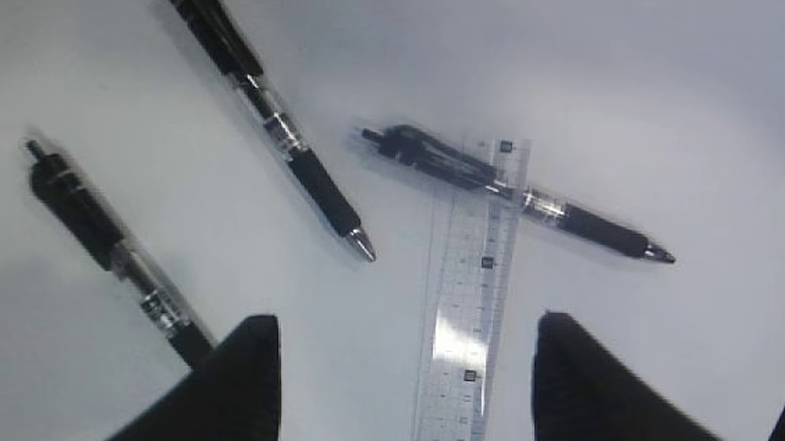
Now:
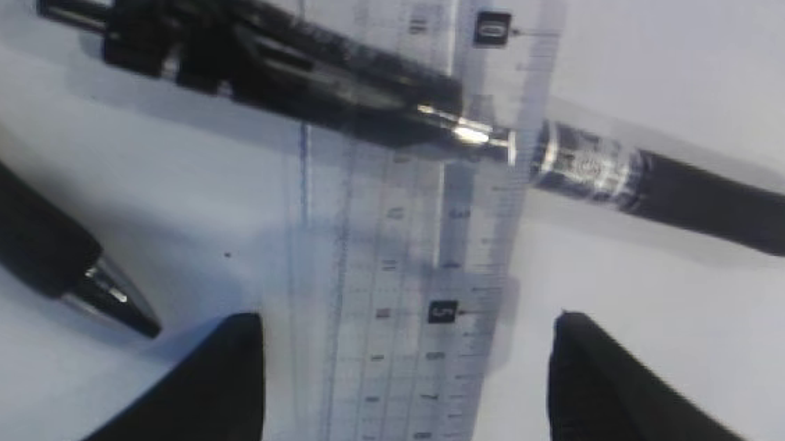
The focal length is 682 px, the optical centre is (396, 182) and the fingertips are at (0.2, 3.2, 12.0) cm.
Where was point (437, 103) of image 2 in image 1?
[486, 173]
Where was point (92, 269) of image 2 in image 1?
[355, 229]
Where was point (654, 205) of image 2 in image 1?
[570, 225]
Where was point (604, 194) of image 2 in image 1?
[550, 216]
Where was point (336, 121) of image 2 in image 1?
[449, 179]
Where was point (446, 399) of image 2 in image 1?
[488, 311]
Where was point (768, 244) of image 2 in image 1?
[624, 250]
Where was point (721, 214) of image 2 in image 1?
[601, 233]
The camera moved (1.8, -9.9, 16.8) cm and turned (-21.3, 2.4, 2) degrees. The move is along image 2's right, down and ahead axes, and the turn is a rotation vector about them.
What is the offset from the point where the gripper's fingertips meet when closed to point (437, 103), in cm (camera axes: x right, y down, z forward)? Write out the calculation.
Match in image 1: (486, 173)
Lens distortion: small
Without the rotation = (486, 173) rotated by (21.3, -2.4, -2) degrees = (458, -97)
Shift in y = -97 - 103 = -200 px
Pixels from centre = -97 - 182 = -279 px
Depth = (focal length × move down - pixels from centre × move ahead) / shift = (682 × (-9.9) - (-279) × 16.8) / (-200) = (-6751.8 - (-4687.2)) / (-200) = -2064.6 / (-200) = 10.3 cm
Right of the camera = (x - centre x) × depth / focal length = (437 - 396) × 10.3 / 682 = 0.6 cm
Down from the camera = (y - centre y) × depth / focal length = (103 - 182) × 10.3 / 682 = -1.2 cm
Offset = (right, down, depth) - fingertips = (0.6, -1.2, 10.3) - (0.2, 3.2, 12.0) = (0.4, -4.4, -1.7) cm
Is that point where the fingertips would close? no
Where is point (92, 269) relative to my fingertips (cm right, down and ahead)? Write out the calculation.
Match in image 1: (355, 229)
Lens distortion: small
Without the rotation = (355, 229) rotated by (21.3, -2.4, -2) degrees = (321, -29)
Shift in y = -29 - 269 = -298 px
Pixels from centre = -29 - 182 = -211 px
Depth = (focal length × move down - pixels from centre × move ahead) / shift = (682 × (-9.9) - (-211) × 16.8) / (-298) = (-6751.8 - (-3544.8)) / (-298) = -3207 / (-298) = 10.8 cm
Right of the camera = (x - centre x) × depth / focal length = (92 - 396) × 10.8 / 682 = -4.8 cm
Down from the camera = (y - centre y) × depth / focal length = (269 - 182) × 10.8 / 682 = 1.4 cm
Offset = (right, down, depth) - fingertips = (-4.8, 1.4, 10.8) - (0.2, 3.2, 12.0) = (-5.0, -1.8, -1.2) cm
Is that point where the fingertips would close? no
